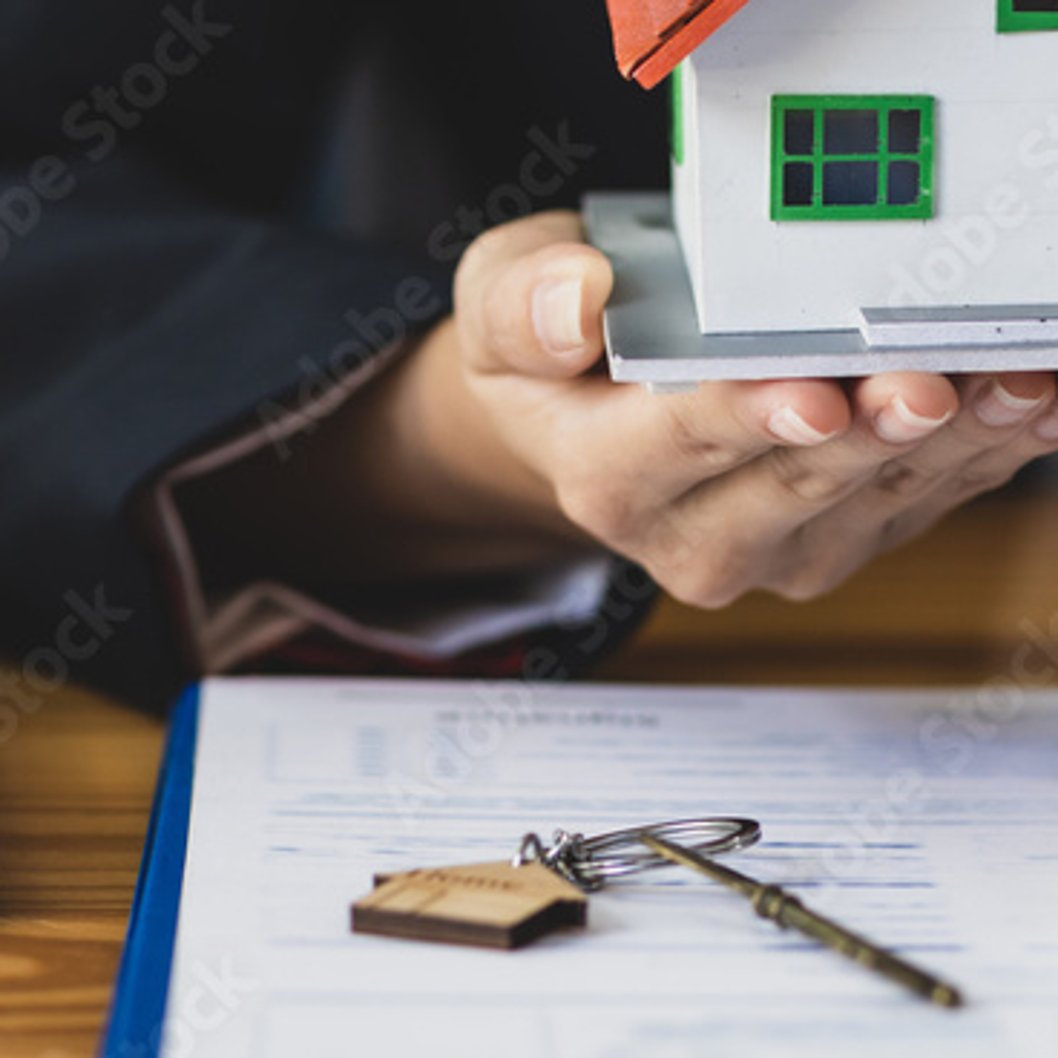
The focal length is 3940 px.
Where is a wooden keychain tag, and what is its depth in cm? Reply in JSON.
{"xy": [472, 904], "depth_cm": 53.0}
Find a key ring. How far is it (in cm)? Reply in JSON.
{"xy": [631, 846], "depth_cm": 55.8}
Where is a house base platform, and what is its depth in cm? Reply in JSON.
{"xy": [1039, 329], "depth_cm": 55.5}
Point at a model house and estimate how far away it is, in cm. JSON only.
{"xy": [978, 12], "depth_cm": 57.8}
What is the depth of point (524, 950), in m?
0.525
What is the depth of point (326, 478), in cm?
69.3
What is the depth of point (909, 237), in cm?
58.0
